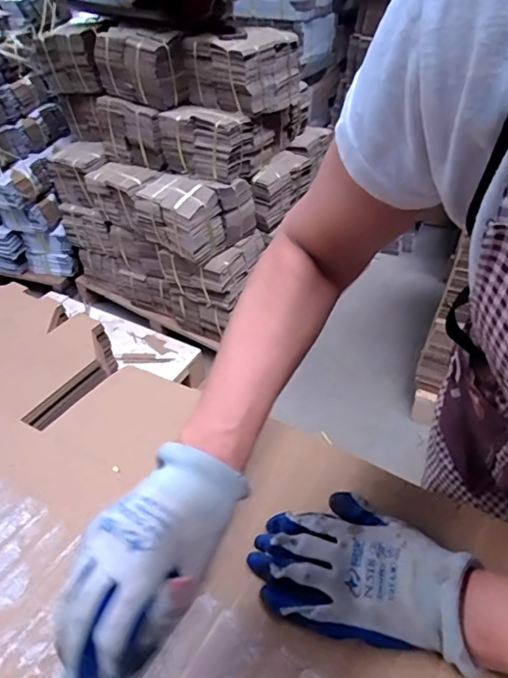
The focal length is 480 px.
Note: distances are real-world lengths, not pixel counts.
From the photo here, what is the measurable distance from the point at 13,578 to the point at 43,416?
0.782 meters

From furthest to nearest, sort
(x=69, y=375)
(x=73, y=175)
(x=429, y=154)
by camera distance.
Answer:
(x=73, y=175) → (x=69, y=375) → (x=429, y=154)

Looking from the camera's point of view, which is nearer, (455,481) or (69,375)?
(455,481)

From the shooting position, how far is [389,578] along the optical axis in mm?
369

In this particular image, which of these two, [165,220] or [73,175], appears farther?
[73,175]

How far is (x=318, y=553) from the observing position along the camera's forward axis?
0.396 m

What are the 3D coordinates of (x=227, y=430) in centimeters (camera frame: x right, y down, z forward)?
(-1.9, 6.5, 34.5)

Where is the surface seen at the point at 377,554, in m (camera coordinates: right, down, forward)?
(0.097, 0.169, 0.380)

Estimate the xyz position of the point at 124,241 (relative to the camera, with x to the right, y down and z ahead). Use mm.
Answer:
(-452, -341, 1688)

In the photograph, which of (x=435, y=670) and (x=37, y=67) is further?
(x=37, y=67)

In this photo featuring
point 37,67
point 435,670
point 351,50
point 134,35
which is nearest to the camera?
point 435,670

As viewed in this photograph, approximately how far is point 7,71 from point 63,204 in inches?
19.88

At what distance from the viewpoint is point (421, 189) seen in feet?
0.952

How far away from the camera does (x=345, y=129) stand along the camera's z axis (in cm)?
30.4

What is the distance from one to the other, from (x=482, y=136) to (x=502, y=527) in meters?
0.388

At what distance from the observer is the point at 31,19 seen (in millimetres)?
1911

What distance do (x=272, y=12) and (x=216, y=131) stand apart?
2.793 ft

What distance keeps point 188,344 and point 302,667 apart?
1355mm

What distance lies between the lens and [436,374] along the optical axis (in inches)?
55.08

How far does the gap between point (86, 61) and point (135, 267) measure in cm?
68.8

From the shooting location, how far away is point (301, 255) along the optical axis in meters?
0.393

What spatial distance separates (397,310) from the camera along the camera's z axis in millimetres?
1671

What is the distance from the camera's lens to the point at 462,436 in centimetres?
58.0
